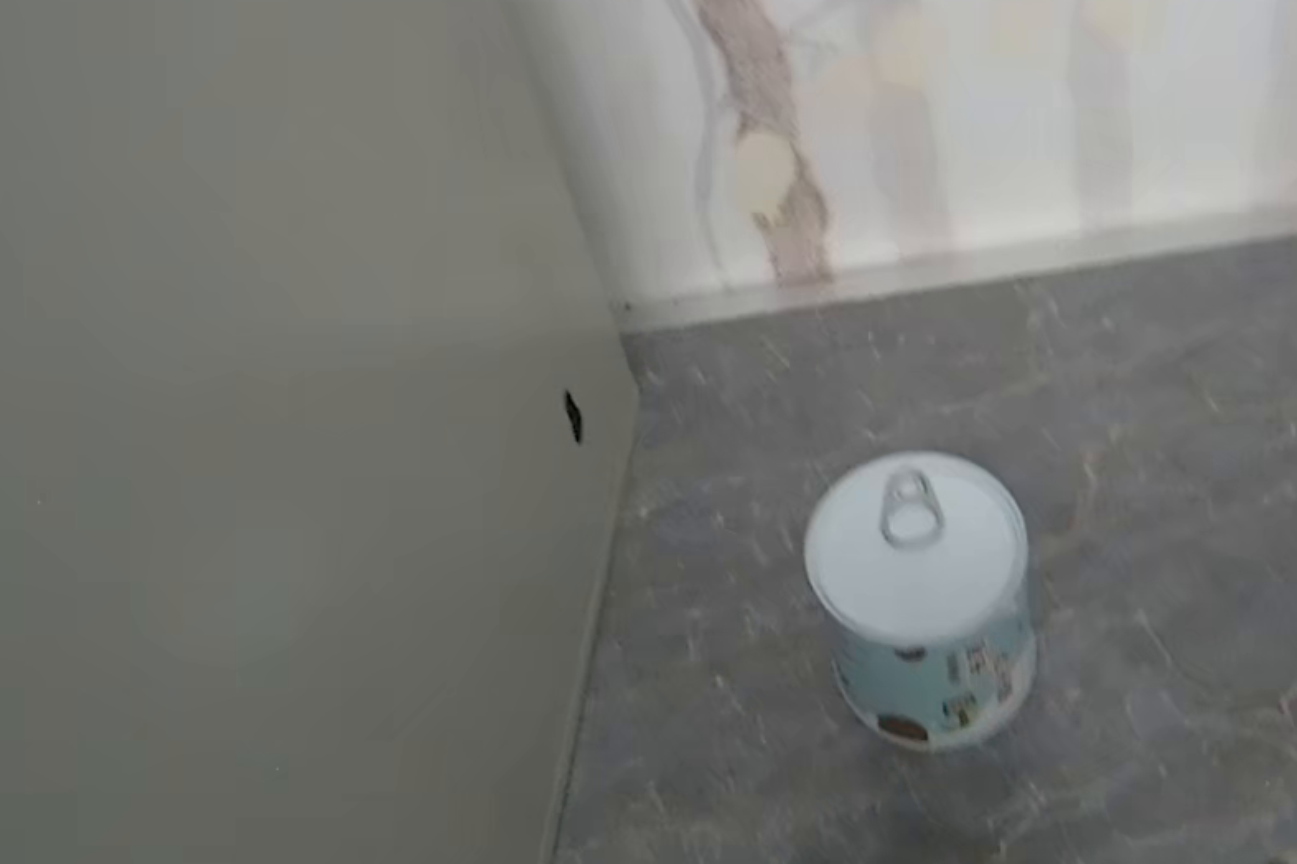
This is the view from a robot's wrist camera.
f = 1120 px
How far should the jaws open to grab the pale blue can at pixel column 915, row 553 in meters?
Probably around 0.066 meters.

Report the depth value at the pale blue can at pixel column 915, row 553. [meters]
Its depth is about 0.383 meters.

